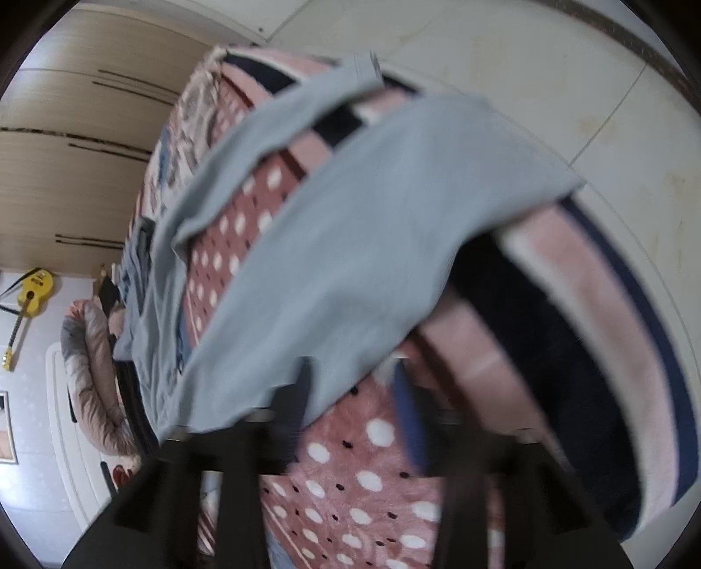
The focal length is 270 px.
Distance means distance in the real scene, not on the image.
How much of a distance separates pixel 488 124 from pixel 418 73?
0.263 feet

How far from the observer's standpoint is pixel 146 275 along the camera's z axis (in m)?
0.468

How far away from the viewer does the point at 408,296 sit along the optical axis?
0.139 m

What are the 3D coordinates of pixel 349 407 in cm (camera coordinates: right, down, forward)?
(-0.1, 6.8, 15.8)

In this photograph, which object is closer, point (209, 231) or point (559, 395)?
point (559, 395)

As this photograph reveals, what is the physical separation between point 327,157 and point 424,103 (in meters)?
0.084

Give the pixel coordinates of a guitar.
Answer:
(33, 291)

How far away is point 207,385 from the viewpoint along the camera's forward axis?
10.80 inches

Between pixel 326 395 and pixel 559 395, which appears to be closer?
pixel 559 395

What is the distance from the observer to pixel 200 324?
305 millimetres

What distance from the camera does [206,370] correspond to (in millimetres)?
272

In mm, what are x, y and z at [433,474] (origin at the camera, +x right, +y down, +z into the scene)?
(24, 51, 64)

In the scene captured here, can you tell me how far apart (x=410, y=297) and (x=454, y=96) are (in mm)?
136

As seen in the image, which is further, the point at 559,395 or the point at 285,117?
the point at 285,117

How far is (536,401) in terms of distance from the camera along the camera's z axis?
3.82 inches

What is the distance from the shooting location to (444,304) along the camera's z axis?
129 millimetres

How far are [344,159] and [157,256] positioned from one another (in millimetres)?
360

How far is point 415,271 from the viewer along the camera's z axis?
0.454ft
